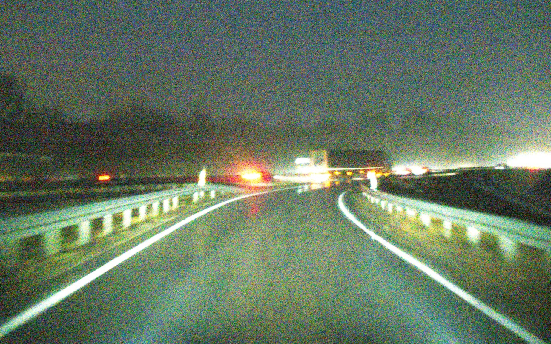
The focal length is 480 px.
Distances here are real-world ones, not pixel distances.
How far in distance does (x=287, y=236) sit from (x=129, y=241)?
11.0 feet

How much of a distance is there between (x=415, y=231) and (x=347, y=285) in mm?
5466

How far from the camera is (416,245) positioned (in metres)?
9.89

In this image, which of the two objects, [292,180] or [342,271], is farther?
[292,180]

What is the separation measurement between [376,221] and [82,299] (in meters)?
10.1

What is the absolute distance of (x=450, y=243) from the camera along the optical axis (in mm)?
9123

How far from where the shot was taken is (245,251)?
895cm

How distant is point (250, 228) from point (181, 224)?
6.42ft

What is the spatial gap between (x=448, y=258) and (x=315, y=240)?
9.53 ft

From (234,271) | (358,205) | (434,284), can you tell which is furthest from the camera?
(358,205)

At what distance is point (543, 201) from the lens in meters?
21.4

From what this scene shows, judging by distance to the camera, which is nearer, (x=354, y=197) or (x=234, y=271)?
(x=234, y=271)

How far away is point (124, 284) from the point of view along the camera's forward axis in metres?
6.32

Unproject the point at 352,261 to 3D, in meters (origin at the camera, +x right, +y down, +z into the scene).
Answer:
(1.29, 1.43, 8.06)

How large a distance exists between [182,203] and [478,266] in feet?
49.0

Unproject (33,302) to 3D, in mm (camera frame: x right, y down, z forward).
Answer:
(-2722, 1401, 5446)

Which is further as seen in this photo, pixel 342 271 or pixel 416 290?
pixel 342 271

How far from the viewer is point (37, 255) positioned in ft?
27.1

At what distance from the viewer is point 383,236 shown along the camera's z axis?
36.6 ft

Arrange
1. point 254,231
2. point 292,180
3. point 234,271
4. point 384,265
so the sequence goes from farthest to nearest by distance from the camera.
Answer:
point 292,180 → point 254,231 → point 384,265 → point 234,271

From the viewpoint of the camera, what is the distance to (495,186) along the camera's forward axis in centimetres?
3025

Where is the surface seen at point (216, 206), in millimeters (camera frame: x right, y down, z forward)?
(-2256, 1256, 18598)

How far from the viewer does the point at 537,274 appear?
6.37 metres
